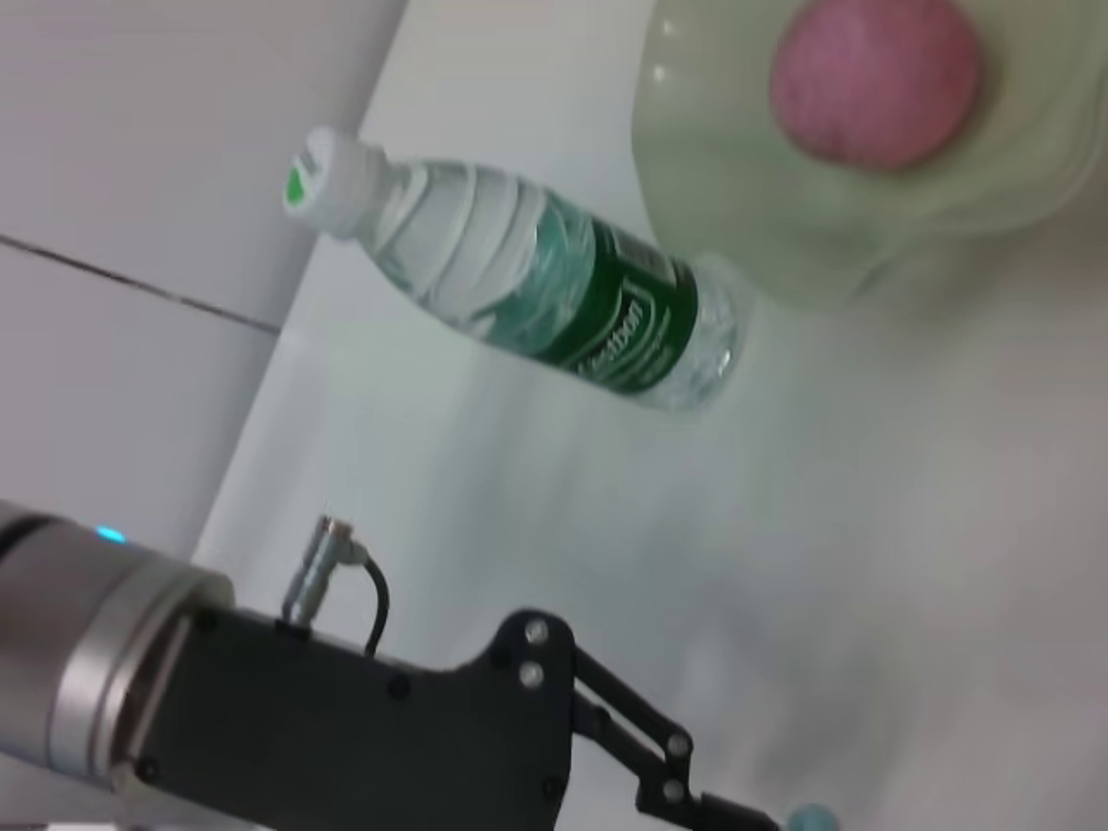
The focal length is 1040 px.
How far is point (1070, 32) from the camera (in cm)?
33.2
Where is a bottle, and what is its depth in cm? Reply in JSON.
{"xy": [506, 260], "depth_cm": 34.5}
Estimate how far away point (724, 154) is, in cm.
39.8
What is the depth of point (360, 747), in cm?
23.5
